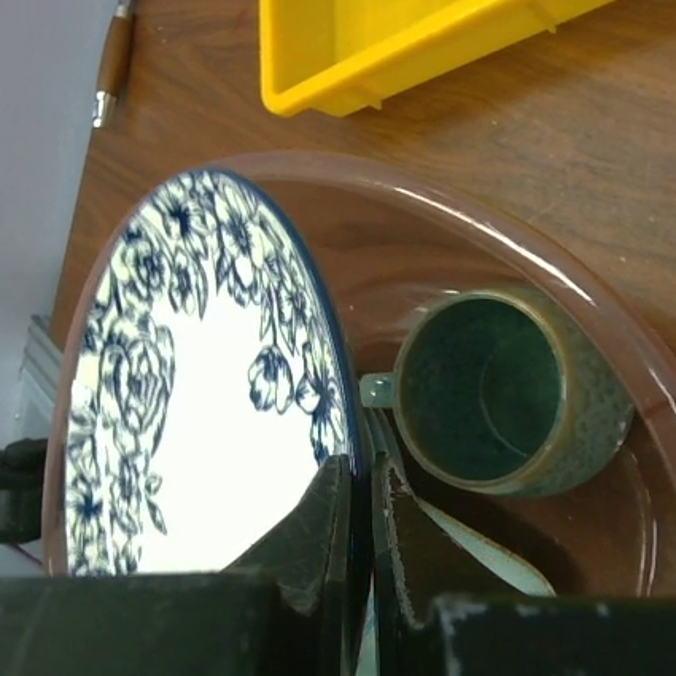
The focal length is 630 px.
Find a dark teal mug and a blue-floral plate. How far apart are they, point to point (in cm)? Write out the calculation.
Dark teal mug: at (506, 401), depth: about 35.5 cm
Blue-floral plate: at (213, 398), depth: about 21.3 cm
Offset across the image: about 13.1 cm
Depth offset = 35.5 - 21.3 = 14.2 cm
Straight-line distance = sqrt(offset across the image^2 + depth offset^2) = sqrt(13.1^2 + 14.2^2) = 19.3 cm
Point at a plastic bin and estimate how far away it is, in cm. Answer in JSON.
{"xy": [372, 51], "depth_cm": 35.5}
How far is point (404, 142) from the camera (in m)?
0.419
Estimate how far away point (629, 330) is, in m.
0.170
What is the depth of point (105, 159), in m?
0.690
